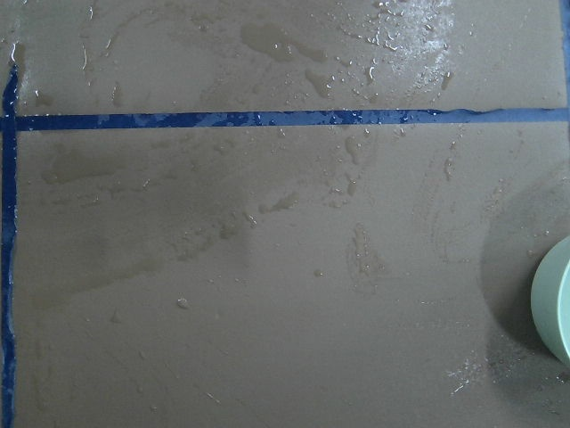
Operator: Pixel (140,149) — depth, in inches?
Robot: 11.1 inches.
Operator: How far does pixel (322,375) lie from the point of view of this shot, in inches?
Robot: 11.1 inches.
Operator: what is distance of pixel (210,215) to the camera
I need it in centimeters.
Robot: 28.3 centimeters.
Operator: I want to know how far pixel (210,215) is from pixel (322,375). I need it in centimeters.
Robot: 13.3 centimeters.
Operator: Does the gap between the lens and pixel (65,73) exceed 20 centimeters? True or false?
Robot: True.
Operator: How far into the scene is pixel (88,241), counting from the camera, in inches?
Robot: 11.0 inches.
